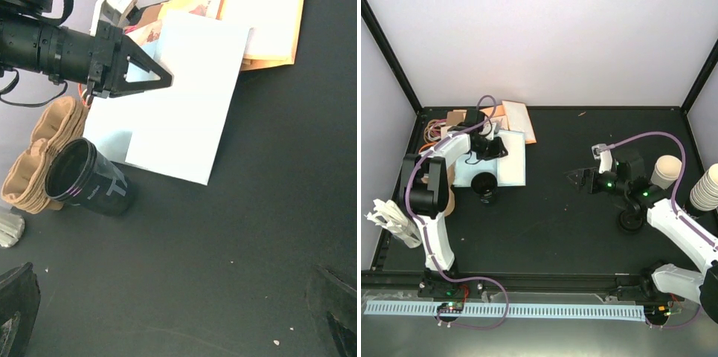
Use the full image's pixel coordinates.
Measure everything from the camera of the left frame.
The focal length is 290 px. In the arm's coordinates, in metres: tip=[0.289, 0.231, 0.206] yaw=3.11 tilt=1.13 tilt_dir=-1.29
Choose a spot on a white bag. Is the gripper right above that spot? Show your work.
White bag: at (185, 119)
Where the gripper would land: (306, 333)
Gap right in the image ≈ -0.076 m
Gap up in the image ≈ 0.242 m
Image right, in the arm's axes = (cos(yaw), sin(yaw)) = (cos(3.11), sin(3.11)) = (-1.000, 0.032)
Image up, in the arm's axes = (-sin(yaw), cos(yaw)) = (-0.032, -1.000)
Move = gap right * image right + gap up * image up = -0.076 * (-1.000, 0.032) + 0.242 * (-0.032, -1.000) = (0.068, -0.244) m
New position = tip + move = (0.289, 0.231) + (0.068, -0.244) = (0.357, -0.013) m
Length of the move = sqrt(0.068^2 + (-0.244)^2) = 0.253 m
Lined up (within 0.02 m)? 0.253 >= 0.02, so no
